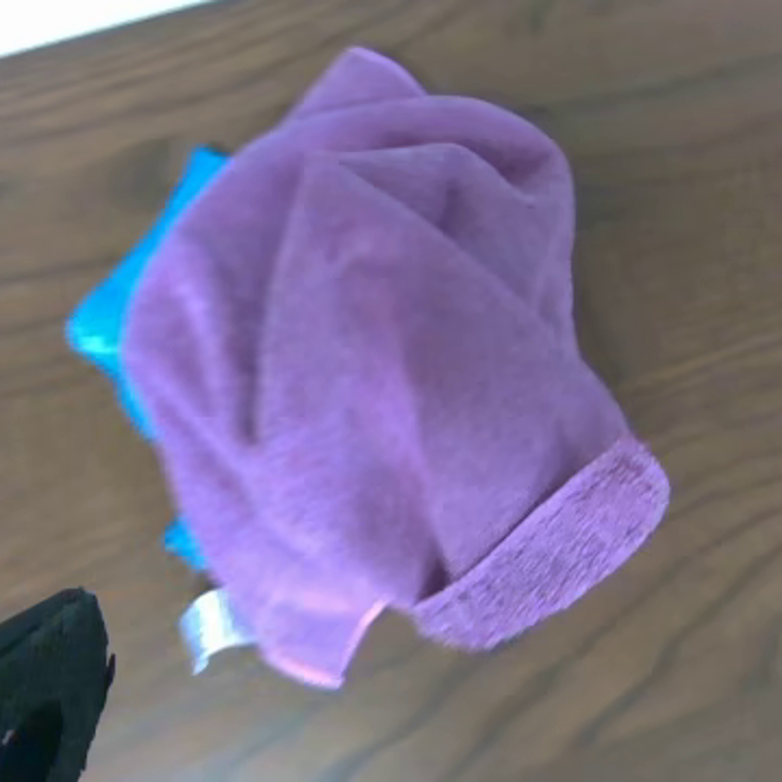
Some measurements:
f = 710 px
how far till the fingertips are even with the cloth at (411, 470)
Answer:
Around 4.8 inches.
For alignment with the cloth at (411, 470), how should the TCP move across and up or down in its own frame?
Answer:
0.3 inches left; 1.8 inches down.
